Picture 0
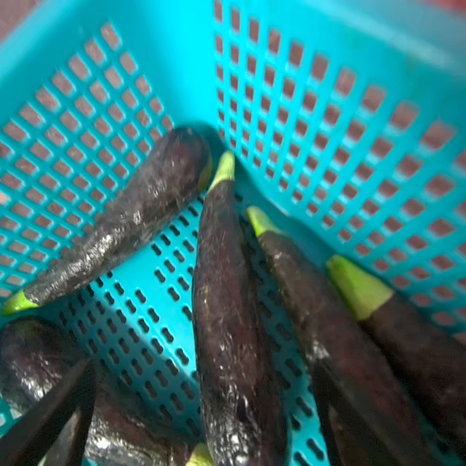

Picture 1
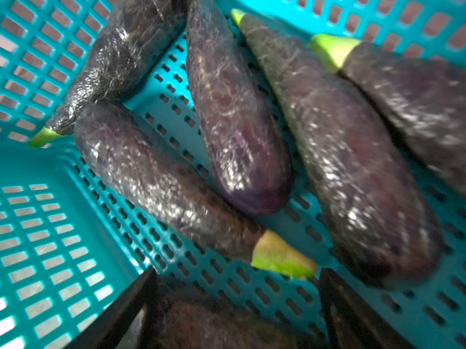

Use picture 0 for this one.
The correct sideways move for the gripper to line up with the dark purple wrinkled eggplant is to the right.
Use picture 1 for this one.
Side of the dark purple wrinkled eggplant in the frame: left.
